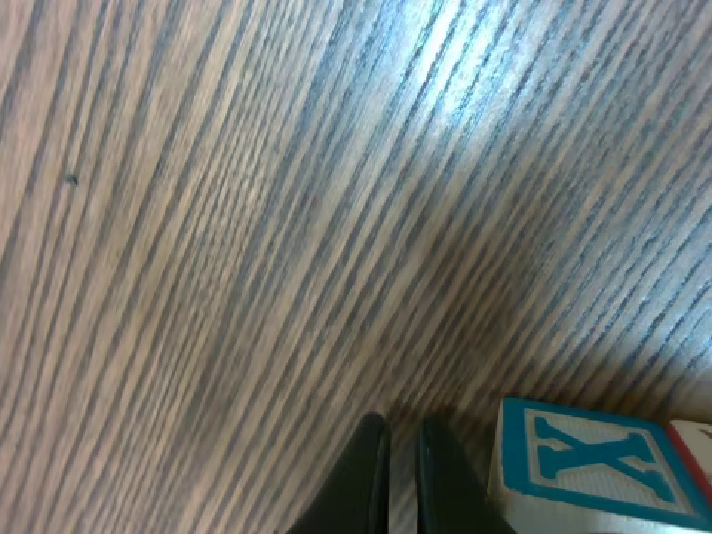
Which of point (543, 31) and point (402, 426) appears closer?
point (543, 31)

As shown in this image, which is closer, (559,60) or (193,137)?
(559,60)

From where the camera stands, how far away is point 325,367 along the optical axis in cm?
10.5

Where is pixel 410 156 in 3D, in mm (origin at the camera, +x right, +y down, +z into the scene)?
(10, -21, 91)

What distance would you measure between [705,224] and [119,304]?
124 mm

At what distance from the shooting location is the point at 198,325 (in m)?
0.114

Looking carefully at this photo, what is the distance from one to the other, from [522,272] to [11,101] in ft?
0.396

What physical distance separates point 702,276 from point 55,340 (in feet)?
0.480

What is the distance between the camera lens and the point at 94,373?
0.127 m

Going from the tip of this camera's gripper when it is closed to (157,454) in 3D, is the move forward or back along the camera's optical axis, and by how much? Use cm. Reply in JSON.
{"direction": "forward", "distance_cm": 3.1}

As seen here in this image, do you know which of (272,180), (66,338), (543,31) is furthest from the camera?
(66,338)

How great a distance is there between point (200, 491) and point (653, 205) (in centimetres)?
12.1

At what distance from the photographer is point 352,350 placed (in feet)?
0.337

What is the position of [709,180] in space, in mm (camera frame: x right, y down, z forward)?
(59, -15, 75)

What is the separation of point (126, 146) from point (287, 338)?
0.055 metres

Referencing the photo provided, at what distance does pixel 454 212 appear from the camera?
3.54 inches

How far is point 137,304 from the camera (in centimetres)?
11.8

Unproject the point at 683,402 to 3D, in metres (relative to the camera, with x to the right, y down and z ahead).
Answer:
(0.060, 0.025, 0.083)

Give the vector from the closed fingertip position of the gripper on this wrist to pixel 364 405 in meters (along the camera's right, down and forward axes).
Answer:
(-0.006, -0.004, 0.010)

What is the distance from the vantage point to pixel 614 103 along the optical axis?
7.7 centimetres

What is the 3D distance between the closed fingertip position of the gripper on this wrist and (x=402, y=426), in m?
0.008

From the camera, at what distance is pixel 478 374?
0.095 meters

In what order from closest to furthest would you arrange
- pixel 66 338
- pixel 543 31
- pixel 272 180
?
pixel 543 31, pixel 272 180, pixel 66 338

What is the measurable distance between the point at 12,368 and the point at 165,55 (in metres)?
0.094

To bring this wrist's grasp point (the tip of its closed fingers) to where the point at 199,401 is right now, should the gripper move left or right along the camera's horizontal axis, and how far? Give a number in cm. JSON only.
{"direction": "left", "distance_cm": 4.5}

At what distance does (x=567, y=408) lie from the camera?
8.7 centimetres
